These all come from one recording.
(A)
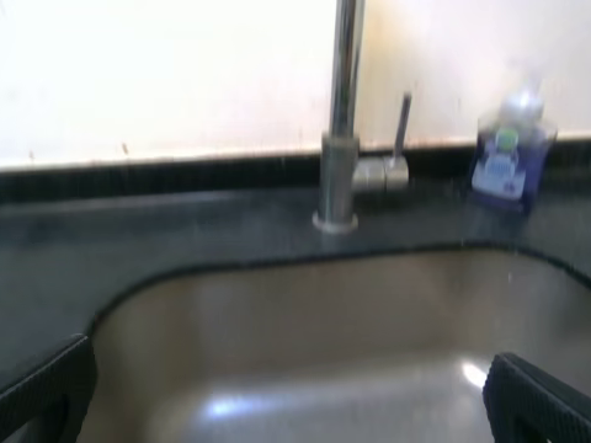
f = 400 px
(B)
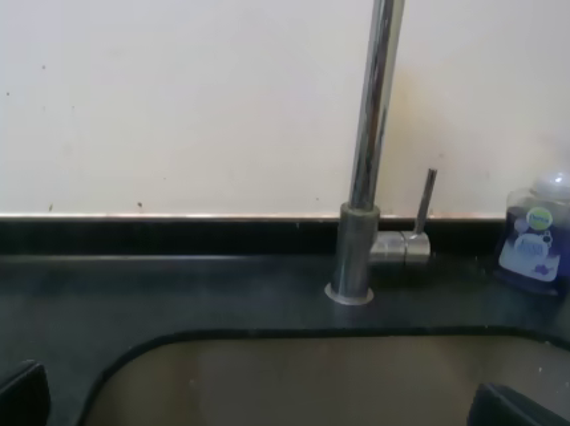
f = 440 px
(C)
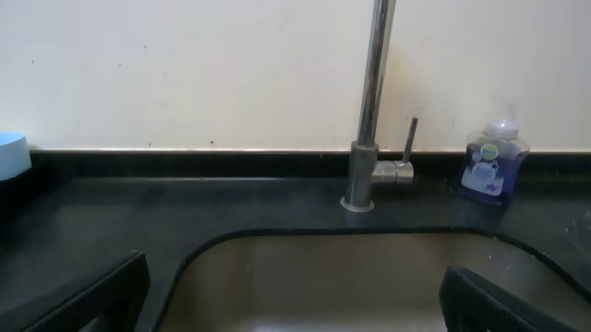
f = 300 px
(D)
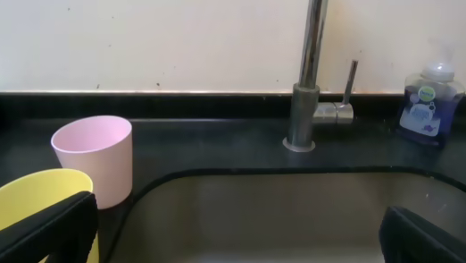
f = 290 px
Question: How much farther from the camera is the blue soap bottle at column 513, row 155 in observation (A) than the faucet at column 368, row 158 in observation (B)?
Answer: 5.7 cm

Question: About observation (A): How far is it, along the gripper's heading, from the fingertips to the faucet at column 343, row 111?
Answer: 30.2 cm

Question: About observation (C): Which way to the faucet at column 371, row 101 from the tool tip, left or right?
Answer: right

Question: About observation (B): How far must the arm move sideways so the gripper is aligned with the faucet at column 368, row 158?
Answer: 9.0 cm right

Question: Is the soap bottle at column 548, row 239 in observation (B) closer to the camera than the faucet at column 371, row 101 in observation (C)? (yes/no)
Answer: no

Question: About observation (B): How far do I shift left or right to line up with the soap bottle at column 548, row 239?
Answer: 28.5 cm right

